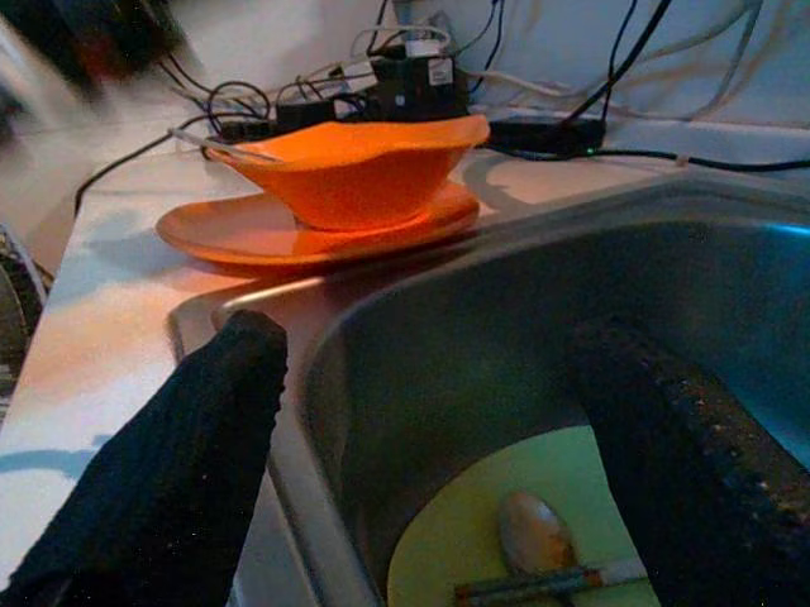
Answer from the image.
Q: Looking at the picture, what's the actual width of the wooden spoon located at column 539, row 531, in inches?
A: around 1.6 inches
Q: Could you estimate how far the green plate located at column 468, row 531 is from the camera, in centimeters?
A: around 31.7 centimeters
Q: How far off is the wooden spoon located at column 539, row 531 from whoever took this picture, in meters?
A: around 0.304 meters
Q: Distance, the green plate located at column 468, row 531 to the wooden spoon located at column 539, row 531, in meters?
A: around 0.043 meters
